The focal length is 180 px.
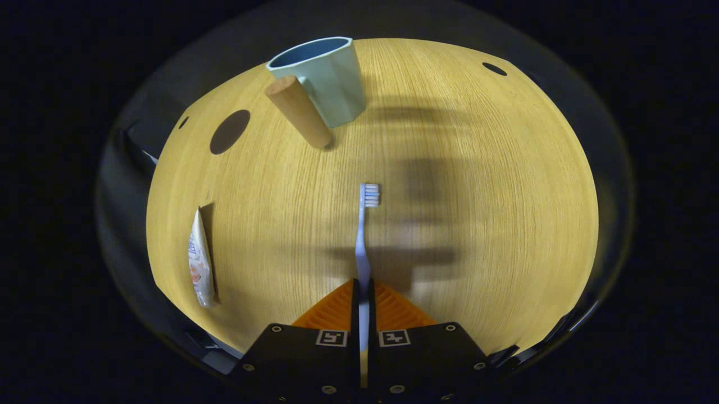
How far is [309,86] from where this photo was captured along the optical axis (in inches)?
3.83

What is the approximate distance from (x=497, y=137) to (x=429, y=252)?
153 millimetres

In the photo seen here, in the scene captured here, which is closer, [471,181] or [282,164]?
[471,181]

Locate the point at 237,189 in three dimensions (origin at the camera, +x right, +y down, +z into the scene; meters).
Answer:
(-0.134, -0.021, 0.164)

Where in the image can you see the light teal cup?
[328,84]

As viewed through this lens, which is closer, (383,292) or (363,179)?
(383,292)

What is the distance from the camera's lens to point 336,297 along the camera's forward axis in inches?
4.28

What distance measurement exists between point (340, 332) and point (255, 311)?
0.455 feet

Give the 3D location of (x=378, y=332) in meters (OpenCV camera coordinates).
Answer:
(0.008, 0.068, 0.066)

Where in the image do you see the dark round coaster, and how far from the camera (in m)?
(230, 132), 0.187 m

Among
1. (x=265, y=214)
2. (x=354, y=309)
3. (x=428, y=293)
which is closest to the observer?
(x=354, y=309)

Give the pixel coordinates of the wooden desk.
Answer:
[477, 224]

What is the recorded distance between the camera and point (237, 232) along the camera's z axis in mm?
155

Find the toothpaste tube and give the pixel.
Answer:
(200, 266)

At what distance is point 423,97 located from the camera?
6.08 inches

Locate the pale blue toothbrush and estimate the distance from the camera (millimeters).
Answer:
(363, 235), 136 millimeters

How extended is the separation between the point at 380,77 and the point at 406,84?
1.41 inches

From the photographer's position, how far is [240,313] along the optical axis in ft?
0.454

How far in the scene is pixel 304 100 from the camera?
0.088 m

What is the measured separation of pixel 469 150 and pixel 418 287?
143mm

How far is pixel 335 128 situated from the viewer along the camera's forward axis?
0.159 metres

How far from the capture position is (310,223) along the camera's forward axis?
0.145 meters
